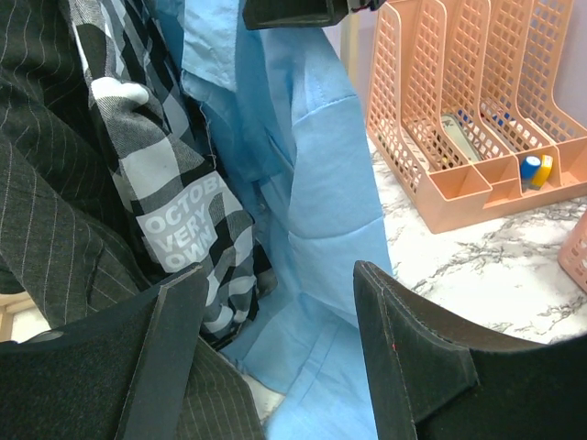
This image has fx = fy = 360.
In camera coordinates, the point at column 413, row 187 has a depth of 26 inches.
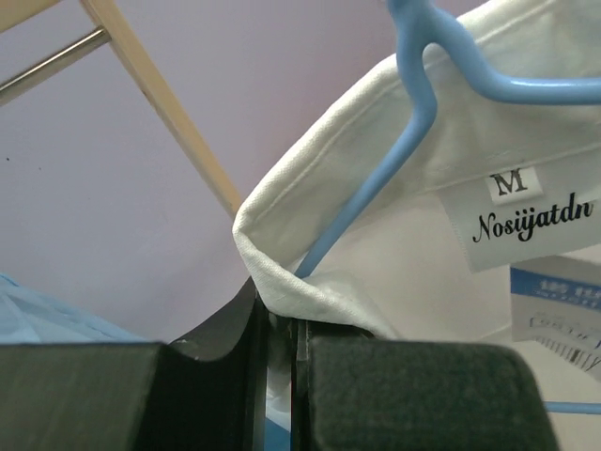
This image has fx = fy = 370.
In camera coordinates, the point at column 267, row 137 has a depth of 24 inches.
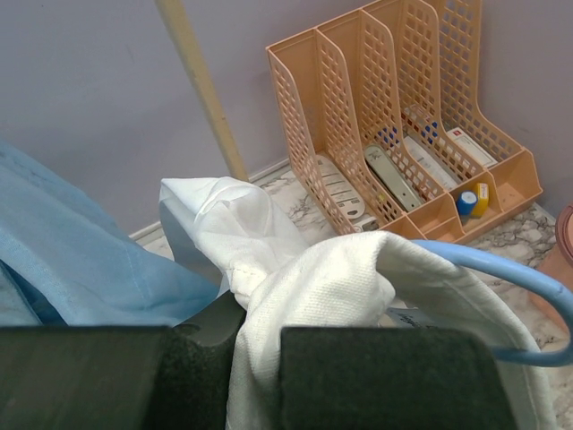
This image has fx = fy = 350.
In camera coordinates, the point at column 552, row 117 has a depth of 22 inches.
